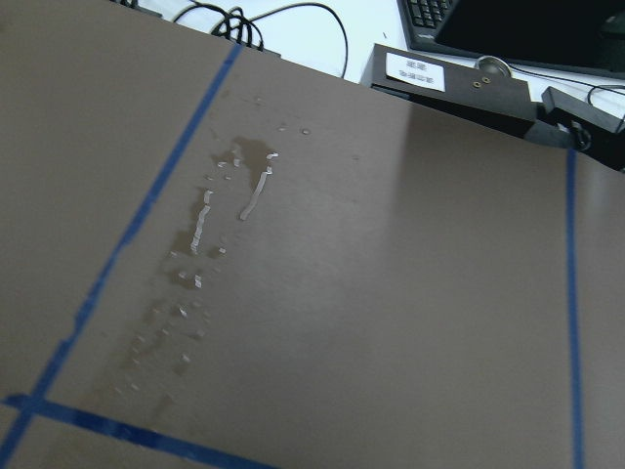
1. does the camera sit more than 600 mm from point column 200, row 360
no
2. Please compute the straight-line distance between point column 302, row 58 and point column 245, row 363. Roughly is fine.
around 483 mm
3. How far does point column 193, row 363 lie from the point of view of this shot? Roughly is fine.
around 333 mm
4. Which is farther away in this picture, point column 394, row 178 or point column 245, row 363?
point column 394, row 178
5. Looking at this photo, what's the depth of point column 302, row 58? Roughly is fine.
around 665 mm
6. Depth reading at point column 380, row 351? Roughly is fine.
around 367 mm
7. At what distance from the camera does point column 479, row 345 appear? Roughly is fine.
around 387 mm
